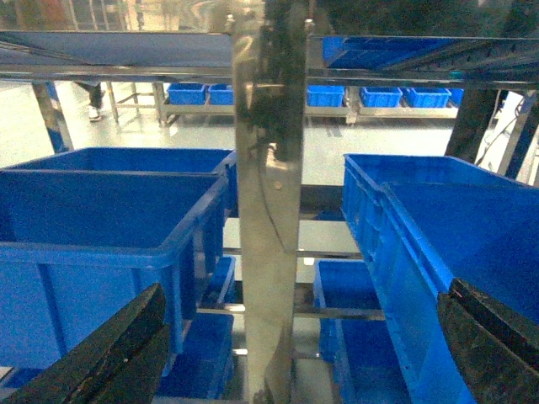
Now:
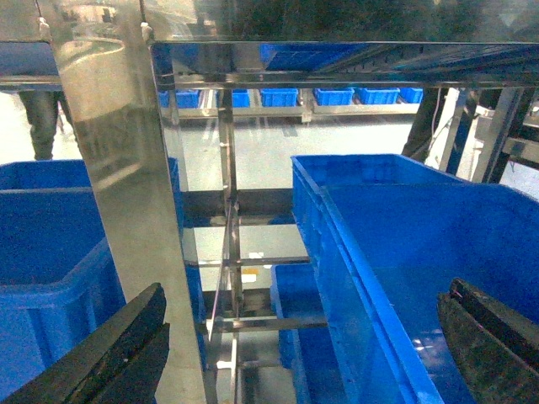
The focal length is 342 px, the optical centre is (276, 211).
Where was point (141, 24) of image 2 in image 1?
[306, 20]
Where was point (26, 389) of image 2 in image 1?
on the gripper
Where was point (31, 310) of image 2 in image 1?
[133, 270]
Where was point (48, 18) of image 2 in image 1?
[235, 15]
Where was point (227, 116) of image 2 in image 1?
hidden
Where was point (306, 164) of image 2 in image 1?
[358, 162]
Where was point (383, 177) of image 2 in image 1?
[436, 179]
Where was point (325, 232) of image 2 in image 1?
[385, 227]
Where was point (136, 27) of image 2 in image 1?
[300, 23]
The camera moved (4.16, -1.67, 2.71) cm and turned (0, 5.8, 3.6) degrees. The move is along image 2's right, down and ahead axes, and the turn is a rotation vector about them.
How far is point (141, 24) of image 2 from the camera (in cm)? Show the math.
Match in image 1: (306, 20)
Lens distortion: small
With the camera's turn undone = (306, 20) rotated by (0, -5.8, -3.6) degrees = (259, 20)
Shift in x = 259 - 141 = 118 px
Pixels from centre = 259 - 276 = -17 px
Depth = (focal length × move right - pixels from centre × move ahead) / shift = (342 × 4.16 - (-17) × 2.71) / 118 = (1422.72 - (-46.07)) / 118 = 1468.79 / 118 = 12.4 cm
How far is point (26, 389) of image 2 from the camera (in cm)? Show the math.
Match in image 1: it moves with the camera, so can't triangulate
Depth ≈ 6.2 cm
